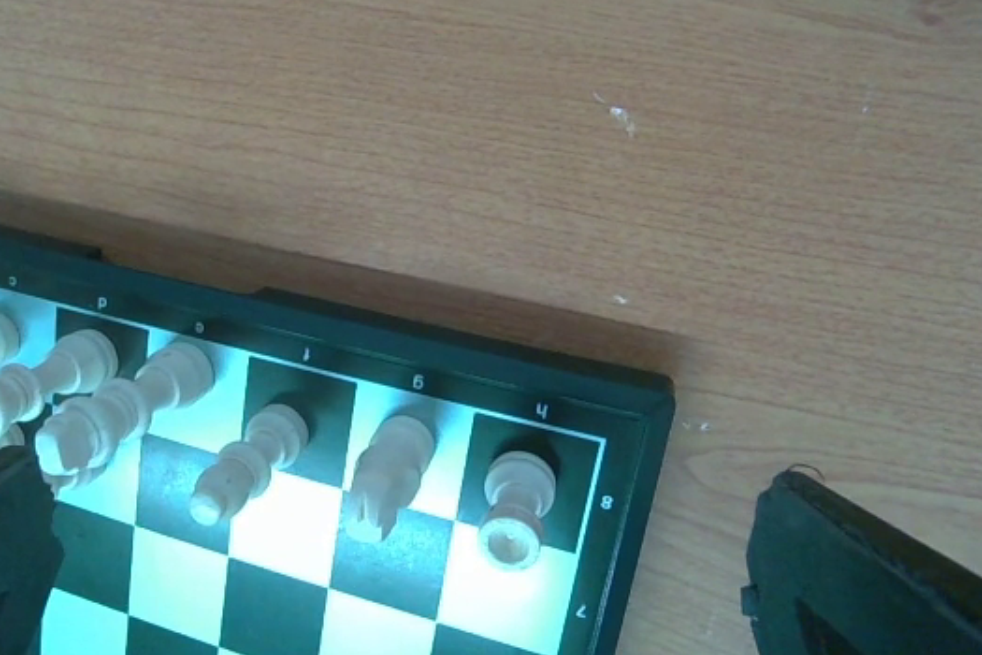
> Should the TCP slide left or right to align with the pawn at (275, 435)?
left
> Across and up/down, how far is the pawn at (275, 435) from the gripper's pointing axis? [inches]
left by 1.4in / down by 2.2in
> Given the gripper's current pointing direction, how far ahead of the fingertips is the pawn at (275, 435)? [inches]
3.0in
